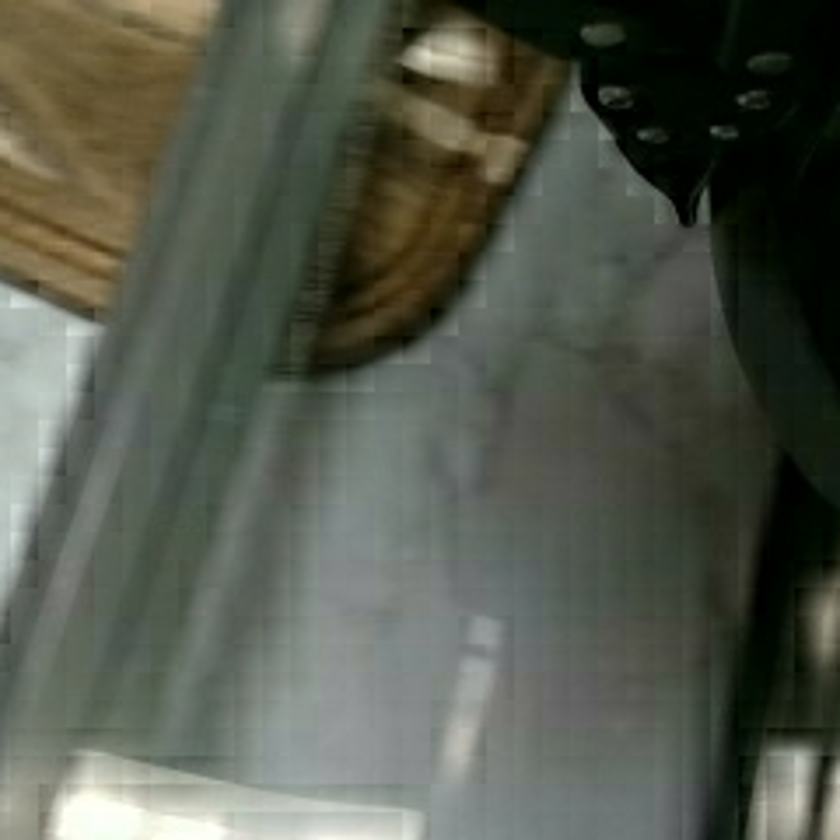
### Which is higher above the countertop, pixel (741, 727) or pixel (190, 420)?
pixel (190, 420)

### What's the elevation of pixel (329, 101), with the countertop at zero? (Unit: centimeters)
6.8

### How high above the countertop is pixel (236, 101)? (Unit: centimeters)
6.9

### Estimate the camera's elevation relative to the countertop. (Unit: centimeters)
28.8

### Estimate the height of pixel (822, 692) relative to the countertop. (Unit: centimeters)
4.1

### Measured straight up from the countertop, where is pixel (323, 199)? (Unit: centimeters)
6.9

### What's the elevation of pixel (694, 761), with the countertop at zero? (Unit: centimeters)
0.0

